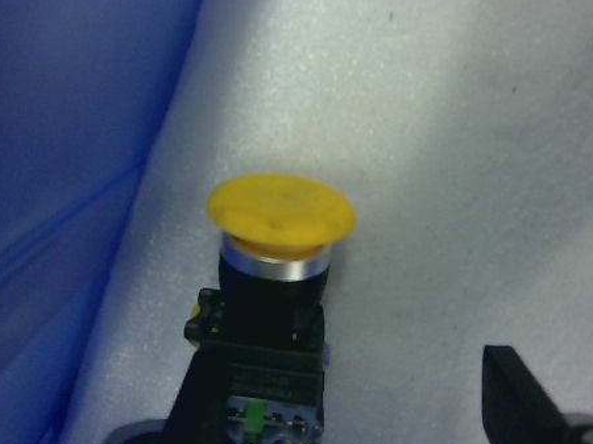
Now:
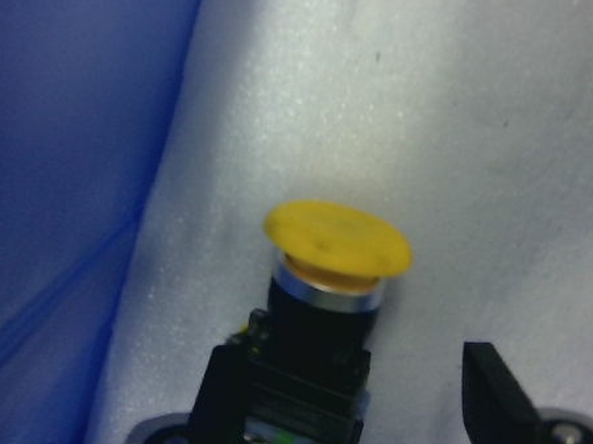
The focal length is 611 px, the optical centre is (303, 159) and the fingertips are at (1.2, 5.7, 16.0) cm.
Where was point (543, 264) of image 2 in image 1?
[544, 230]
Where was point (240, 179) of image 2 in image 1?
[248, 131]
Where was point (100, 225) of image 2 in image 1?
[108, 158]
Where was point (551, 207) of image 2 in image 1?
[555, 174]
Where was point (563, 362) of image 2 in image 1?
[558, 330]
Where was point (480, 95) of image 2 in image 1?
[490, 59]
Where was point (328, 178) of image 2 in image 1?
[336, 133]
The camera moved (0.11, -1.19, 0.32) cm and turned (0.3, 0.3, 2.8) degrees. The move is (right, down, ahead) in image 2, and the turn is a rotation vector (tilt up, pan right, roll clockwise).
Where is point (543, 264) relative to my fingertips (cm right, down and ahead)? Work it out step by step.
Match in image 1: (544, 230)
Lens distortion: small
Corrected for the turn = (544, 230) rotated by (-0.3, -0.3, -2.8) degrees = (544, 221)
Disparity in y = 221 - 264 = -43 px
Pixels from centre = 221 - 159 = 62 px
Depth = (focal length · move down - pixels from centre · move ahead) / disparity = (611 · (-1.19) - 62 · 0.32) / (-43) = (-727.09 - 19.84) / (-43) = -746.93 / (-43) = 17.4 cm
Right of the camera = (x - centre x) · depth / focal length = (543 - 303) · 17.4 / 611 = 6.8 cm
Down from the camera = (y - centre y) · depth / focal length = (264 - 159) · 17.4 / 611 = 3.0 cm
From the fingertips = (right, down, depth) - fingertips = (6.8, 3.0, 17.4) - (1.2, 5.7, 16.0) = (5.6, -2.7, 1.4) cm
Would the fingertips close on that exact spot? no
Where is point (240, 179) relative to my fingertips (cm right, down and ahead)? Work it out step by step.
Match in image 1: (248, 131)
Lens distortion: small
Corrected for the turn = (248, 131) rotated by (-0.3, -0.3, -2.8) degrees = (244, 137)
Disparity in y = 137 - 179 = -42 px
Pixels from centre = 137 - 159 = -22 px
Depth = (focal length · move down - pixels from centre · move ahead) / disparity = (611 · (-1.19) - (-22) · 0.32) / (-42) = (-727.09 - (-7.04)) / (-42) = -720.05 / (-42) = 17.1 cm
Right of the camera = (x - centre x) · depth / focal length = (240 - 303) · 17.1 / 611 = -1.8 cm
Down from the camera = (y - centre y) · depth / focal length = (179 - 159) · 17.1 / 611 = 0.6 cm
From the fingertips = (right, down, depth) - fingertips = (-1.8, 0.6, 17.1) - (1.2, 5.7, 16.0) = (-3.0, -5.1, 1.1) cm
Would the fingertips close on that exact spot? no
